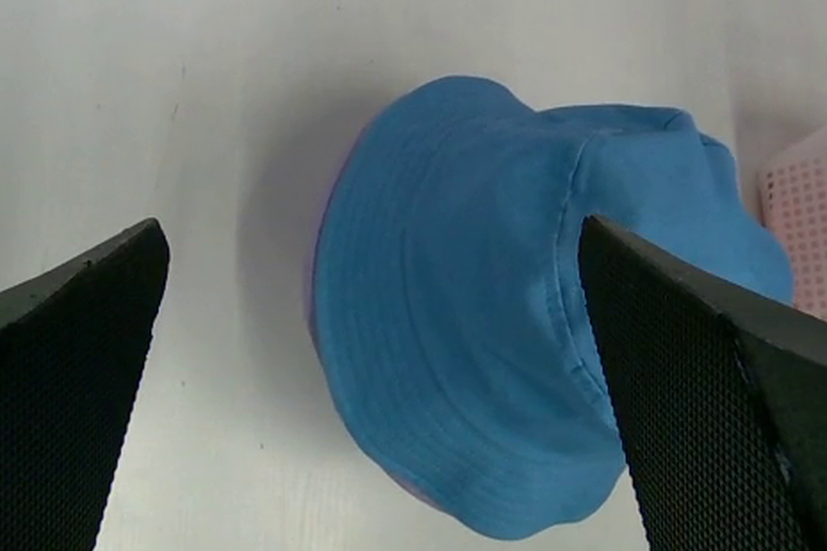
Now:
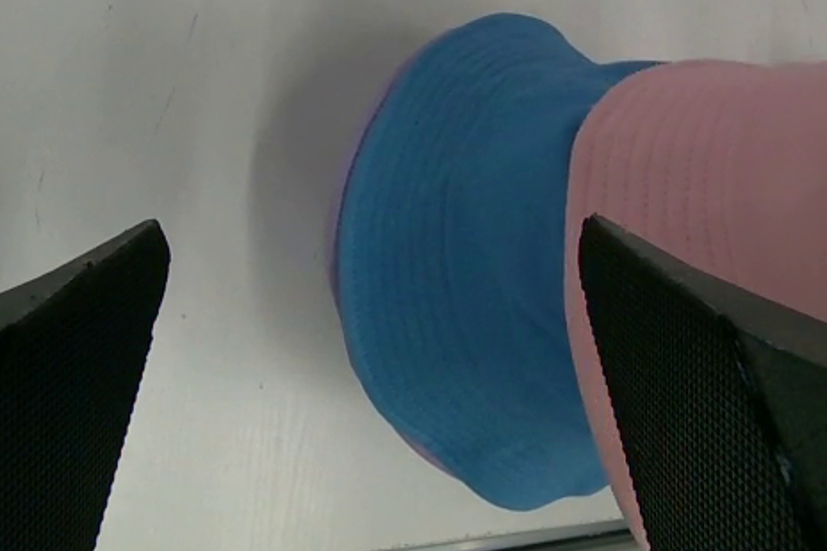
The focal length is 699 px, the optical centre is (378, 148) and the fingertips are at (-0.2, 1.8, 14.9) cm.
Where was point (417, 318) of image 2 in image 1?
[390, 360]
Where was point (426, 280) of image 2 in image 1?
[395, 324]
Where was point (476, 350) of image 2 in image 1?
[445, 383]
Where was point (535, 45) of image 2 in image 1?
[479, 101]
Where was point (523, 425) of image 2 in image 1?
[501, 451]
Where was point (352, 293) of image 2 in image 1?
[330, 341]
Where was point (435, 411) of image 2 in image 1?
[417, 446]
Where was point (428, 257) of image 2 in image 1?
[394, 302]
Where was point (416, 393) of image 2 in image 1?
[397, 430]
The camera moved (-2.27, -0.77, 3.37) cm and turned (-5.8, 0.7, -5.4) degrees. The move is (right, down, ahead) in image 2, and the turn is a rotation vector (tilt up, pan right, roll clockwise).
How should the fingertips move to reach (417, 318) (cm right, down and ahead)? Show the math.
In image 1: (390, 360)
Lens distortion: small
Without the rotation = (390, 360) rotated by (5.8, -0.7, 5.4) degrees = (365, 285)
Disparity in x = 365 - 417 = -52 px
Pixels from centre = 365 - 378 = -13 px
Depth = (focal length · move right - pixels from centre · move ahead) / disparity = (699 · (-2.27) - (-13) · 3.37) / (-52) = (-1586.73 - (-43.81)) / (-52) = -1542.92 / (-52) = 29.7 cm
Right of the camera = (x - centre x) · depth / focal length = (417 - 378) · 29.7 / 699 = 1.7 cm
Down from the camera = (y - centre y) · depth / focal length = (318 - 148) · 29.7 / 699 = 7.2 cm
Offset = (right, down, depth) - fingertips = (1.7, 7.2, 29.7) - (-0.2, 1.8, 14.9) = (1.9, 5.4, 14.8) cm
Between the fingers? no
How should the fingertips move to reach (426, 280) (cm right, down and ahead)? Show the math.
In image 1: (395, 324)
Lens distortion: small
Without the rotation = (395, 324) rotated by (5.8, -0.7, 5.4) degrees = (373, 251)
Disparity in x = 373 - 426 = -53 px
Pixels from centre = 373 - 378 = -5 px
Depth = (focal length · move right - pixels from centre · move ahead) / disparity = (699 · (-2.27) - (-5) · 3.37) / (-53) = (-1586.73 - (-16.85)) / (-53) = -1569.88 / (-53) = 29.6 cm
Right of the camera = (x - centre x) · depth / focal length = (426 - 378) · 29.6 / 699 = 2.0 cm
Down from the camera = (y - centre y) · depth / focal length = (280 - 148) · 29.6 / 699 = 5.6 cm
Offset = (right, down, depth) - fingertips = (2.0, 5.6, 29.6) - (-0.2, 1.8, 14.9) = (2.2, 3.8, 14.7) cm
Between the fingers? no
